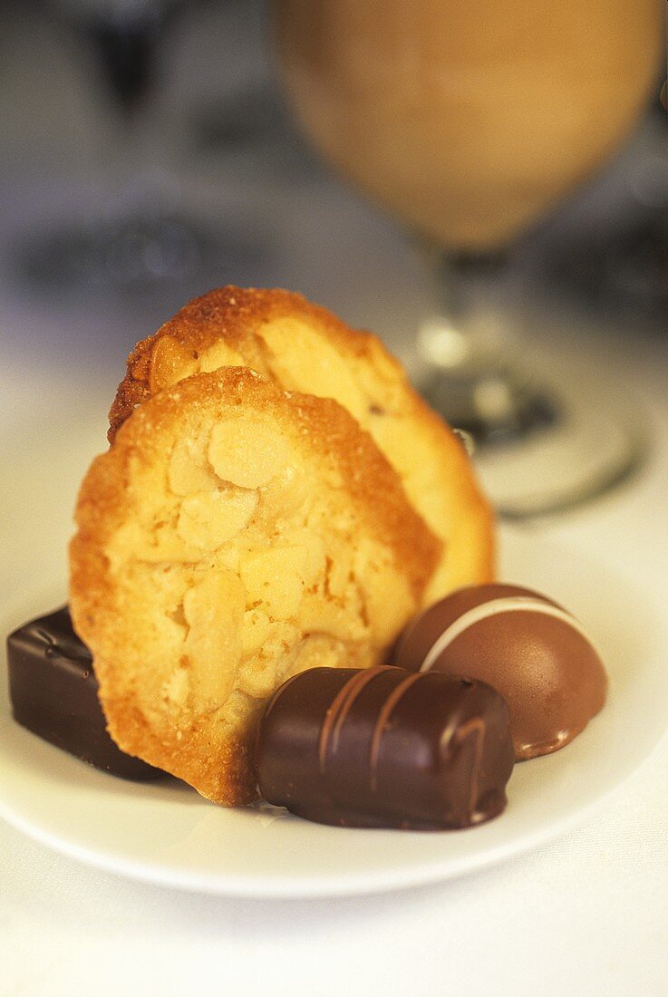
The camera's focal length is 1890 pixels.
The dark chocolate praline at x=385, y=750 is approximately 20 millimeters in width.
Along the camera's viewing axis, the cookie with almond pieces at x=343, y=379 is 281 millimeters out.
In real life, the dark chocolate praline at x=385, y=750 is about 32 millimeters long.
